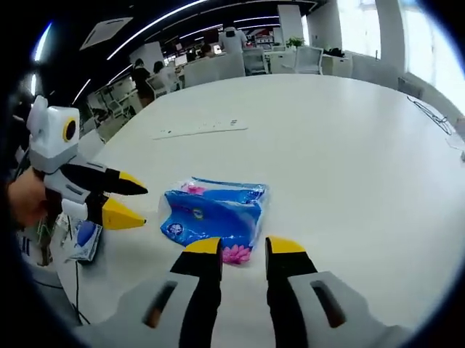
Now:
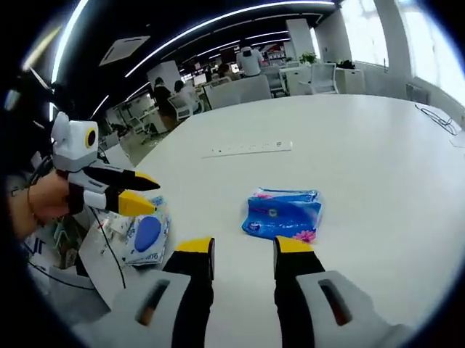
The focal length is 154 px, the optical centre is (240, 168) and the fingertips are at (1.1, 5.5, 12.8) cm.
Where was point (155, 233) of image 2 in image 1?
[91, 230]
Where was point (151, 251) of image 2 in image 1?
[85, 247]
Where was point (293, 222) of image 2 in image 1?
[224, 229]
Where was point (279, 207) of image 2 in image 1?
[205, 207]
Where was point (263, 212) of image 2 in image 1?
[186, 212]
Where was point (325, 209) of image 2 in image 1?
[268, 211]
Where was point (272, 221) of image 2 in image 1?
[197, 225]
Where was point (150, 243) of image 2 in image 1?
[86, 239]
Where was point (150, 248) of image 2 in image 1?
[85, 244]
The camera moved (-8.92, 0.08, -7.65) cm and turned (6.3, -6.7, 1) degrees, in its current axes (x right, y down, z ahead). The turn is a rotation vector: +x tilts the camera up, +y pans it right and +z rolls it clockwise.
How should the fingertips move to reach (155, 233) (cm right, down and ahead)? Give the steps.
Match in image 1: (91, 230)
Lens distortion: too large to triangulate
Estimated depth: about 27.8 cm
Right of the camera: about -18.7 cm
Down from the camera: about 14.4 cm
Offset = (right, down, depth) - fingertips = (-18.7, 14.4, 27.8) - (1.1, 5.5, 12.8) = (-19.8, 8.9, 15.0) cm
Between the fingers? no
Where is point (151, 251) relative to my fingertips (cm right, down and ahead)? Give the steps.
Match in image 1: (85, 247)
Lens distortion: too large to triangulate
Estimated depth: about 22.7 cm
Right of the camera: about -17.3 cm
Down from the camera: about 16.0 cm
Offset = (right, down, depth) - fingertips = (-17.3, 16.0, 22.7) - (1.1, 5.5, 12.8) = (-18.4, 10.5, 9.9) cm
Between the fingers? no
